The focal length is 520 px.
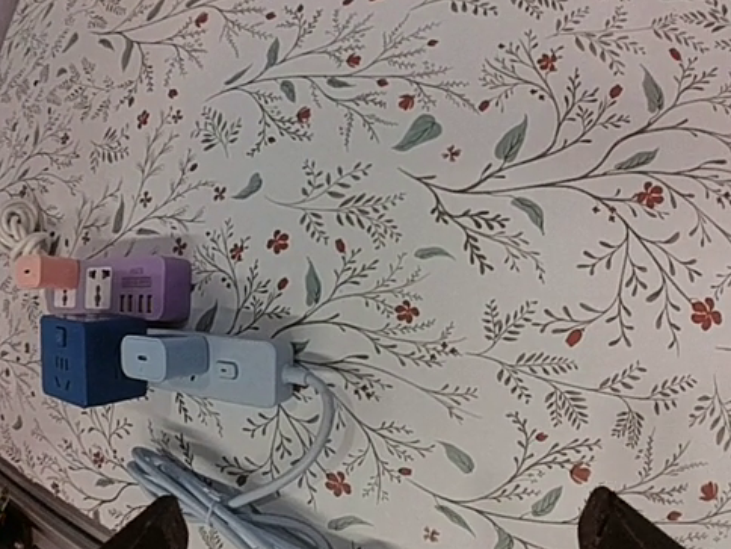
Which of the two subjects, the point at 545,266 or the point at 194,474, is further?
the point at 194,474

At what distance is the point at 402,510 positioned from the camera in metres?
0.303

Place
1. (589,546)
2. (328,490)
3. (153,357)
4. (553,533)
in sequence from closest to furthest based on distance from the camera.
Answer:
(589,546)
(553,533)
(153,357)
(328,490)

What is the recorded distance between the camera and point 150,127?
420mm

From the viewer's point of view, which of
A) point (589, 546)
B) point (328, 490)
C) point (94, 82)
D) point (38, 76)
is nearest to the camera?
point (589, 546)

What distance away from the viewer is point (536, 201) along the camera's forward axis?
0.291 meters

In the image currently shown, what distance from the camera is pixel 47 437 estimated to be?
0.443m

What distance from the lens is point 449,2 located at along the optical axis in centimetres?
32.4

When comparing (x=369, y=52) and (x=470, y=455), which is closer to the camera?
(x=470, y=455)

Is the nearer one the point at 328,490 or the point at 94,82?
the point at 328,490

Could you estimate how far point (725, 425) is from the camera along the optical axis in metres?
0.236

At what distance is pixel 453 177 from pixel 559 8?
0.139 m

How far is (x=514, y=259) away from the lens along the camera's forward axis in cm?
29.3

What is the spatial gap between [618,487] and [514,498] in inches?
2.46

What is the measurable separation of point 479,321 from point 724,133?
0.191 m

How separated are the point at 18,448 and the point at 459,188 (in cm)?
53.2

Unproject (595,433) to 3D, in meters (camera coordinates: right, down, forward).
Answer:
(0.131, 0.091, 0.265)

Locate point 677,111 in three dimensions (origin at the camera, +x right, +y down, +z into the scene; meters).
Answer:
(0.188, -0.098, 0.261)

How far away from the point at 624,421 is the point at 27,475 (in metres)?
0.571

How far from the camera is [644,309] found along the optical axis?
0.262 meters

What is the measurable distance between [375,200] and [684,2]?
0.825 feet

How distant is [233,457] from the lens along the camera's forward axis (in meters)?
0.354

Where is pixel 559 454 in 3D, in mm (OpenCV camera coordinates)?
(111, 104, 272)
